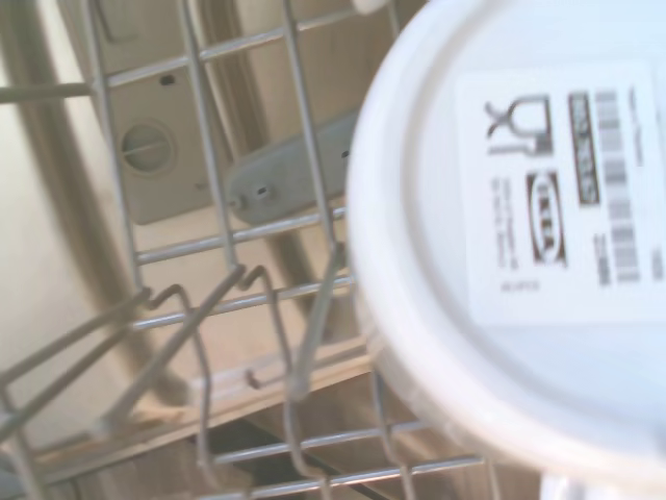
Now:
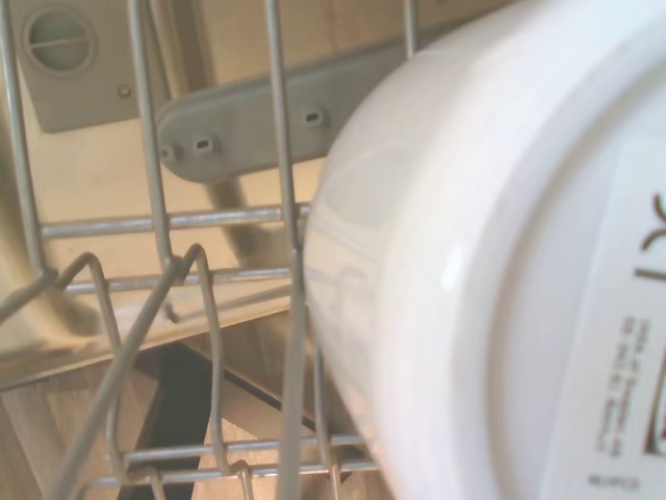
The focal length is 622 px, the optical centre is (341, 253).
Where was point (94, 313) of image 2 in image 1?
[184, 383]
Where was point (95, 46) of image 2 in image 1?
[174, 148]
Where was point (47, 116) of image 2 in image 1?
[139, 210]
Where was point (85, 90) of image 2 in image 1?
[168, 185]
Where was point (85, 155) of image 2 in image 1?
[170, 241]
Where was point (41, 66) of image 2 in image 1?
[132, 168]
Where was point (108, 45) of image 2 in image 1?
[185, 146]
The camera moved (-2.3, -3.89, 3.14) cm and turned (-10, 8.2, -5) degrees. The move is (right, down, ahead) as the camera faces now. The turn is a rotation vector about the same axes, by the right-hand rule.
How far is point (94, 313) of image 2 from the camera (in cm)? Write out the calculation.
Same point in image 1: (184, 383)
Lens distortion: small
Corrected for the turn = (184, 383) rotated by (10, -8.2, 5) degrees = (83, 258)
Shift in y = 258 - 313 = -55 px
Pixels from centre = 258 - 253 = 5 px
Depth = (focal length · move down - pixels from centre · move ahead) / shift = (622 · (-3.89) - 5 · 3.14) / (-55) = (-2419.58 - 15.7) / (-55) = -2435.28 / (-55) = 44.3 cm
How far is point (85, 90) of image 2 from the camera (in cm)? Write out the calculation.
Same point in image 1: (168, 185)
Lens distortion: small
Corrected for the turn = (168, 185) rotated by (10, -8.2, 5) degrees = (71, 44)
Shift in y = 44 - 90 = -46 px
Pixels from centre = 44 - 253 = -209 px
Depth = (focal length · move down - pixels from centre · move ahead) / shift = (622 · (-3.89) - (-209) · 3.14) / (-46) = (-2419.58 - (-656.26)) / (-46) = -1763.32 / (-46) = 38.3 cm
